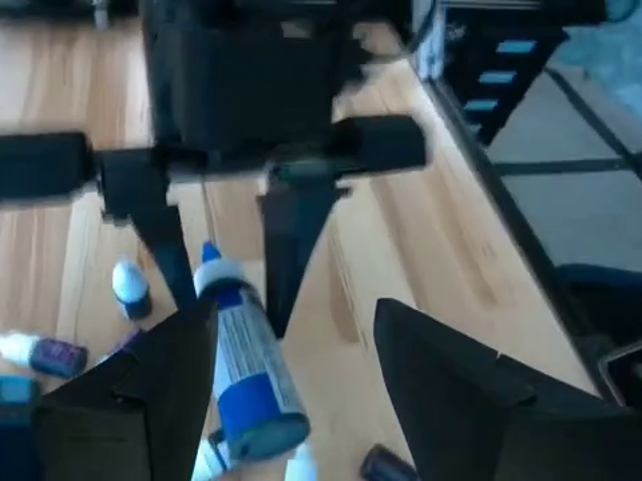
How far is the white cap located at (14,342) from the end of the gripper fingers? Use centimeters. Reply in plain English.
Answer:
The white cap located at (14,342) lies roughly 18.9 cm from the fingertips.
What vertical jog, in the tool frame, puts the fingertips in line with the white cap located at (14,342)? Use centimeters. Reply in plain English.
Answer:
The gripper's vertical error to the white cap located at (14,342), expressed in its own frame, is 7.2 cm down.
